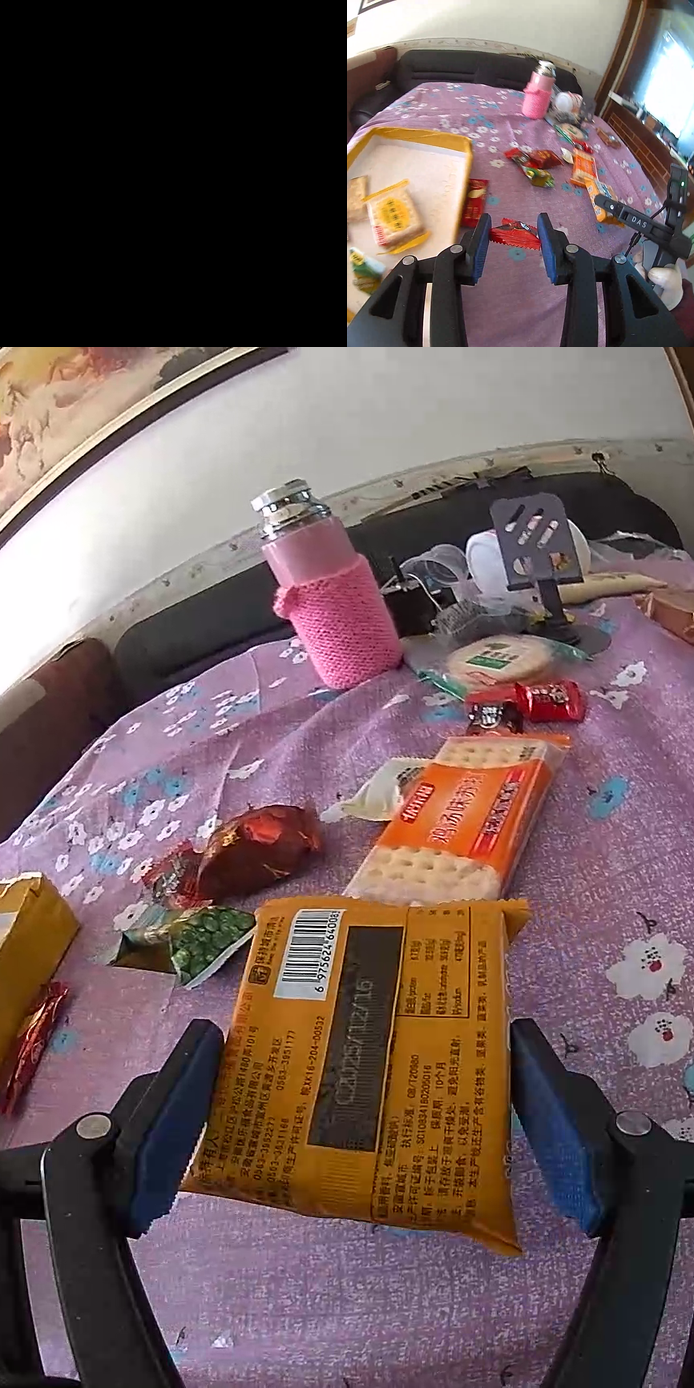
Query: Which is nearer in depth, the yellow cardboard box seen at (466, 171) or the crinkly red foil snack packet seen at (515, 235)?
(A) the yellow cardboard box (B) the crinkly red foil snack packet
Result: B
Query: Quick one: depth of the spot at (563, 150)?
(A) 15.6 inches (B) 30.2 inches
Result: A
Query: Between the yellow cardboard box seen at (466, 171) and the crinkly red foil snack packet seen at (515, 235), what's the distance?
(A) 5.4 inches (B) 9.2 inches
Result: A
